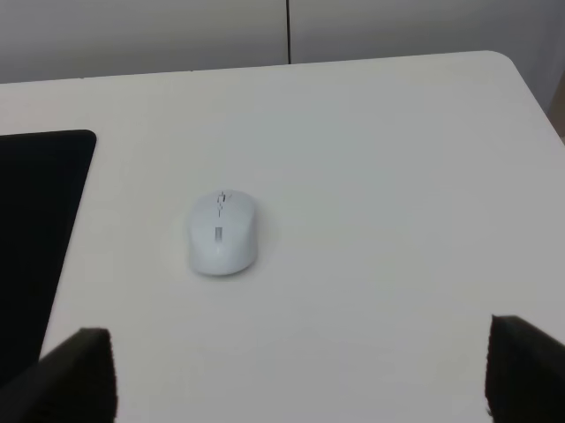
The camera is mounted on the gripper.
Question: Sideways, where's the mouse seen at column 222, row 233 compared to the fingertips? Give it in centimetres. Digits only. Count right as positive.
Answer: -4.7

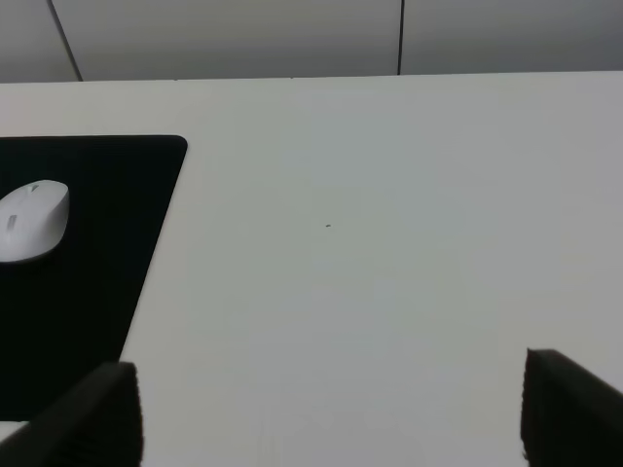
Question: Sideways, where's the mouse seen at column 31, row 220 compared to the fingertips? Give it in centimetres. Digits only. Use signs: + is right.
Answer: -22.5

